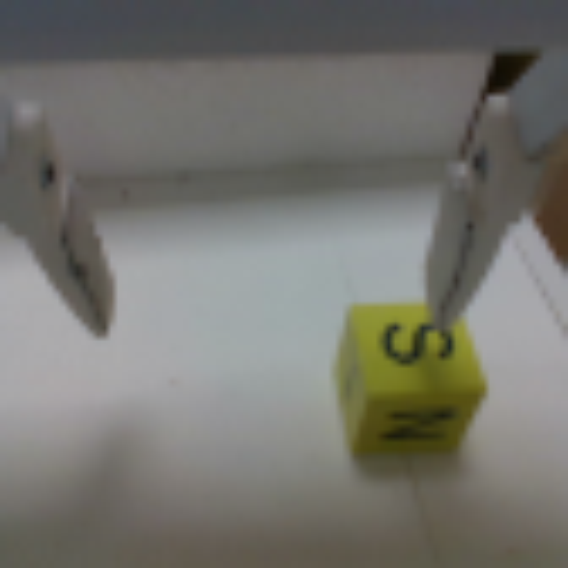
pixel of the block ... (409, 382)
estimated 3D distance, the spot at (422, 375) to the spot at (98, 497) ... 3.7 in
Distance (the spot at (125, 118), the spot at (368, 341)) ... 5.1 in
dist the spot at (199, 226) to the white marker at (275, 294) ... no white marker in this image
